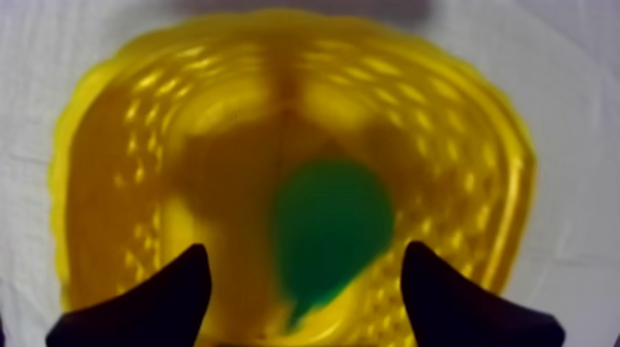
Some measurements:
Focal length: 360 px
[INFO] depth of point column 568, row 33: 23.1 centimetres
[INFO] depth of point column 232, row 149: 18.5 centimetres
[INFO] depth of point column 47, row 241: 18.3 centimetres
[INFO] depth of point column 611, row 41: 24.4 centimetres
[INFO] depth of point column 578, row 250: 28.9 centimetres
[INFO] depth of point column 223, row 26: 17.9 centimetres
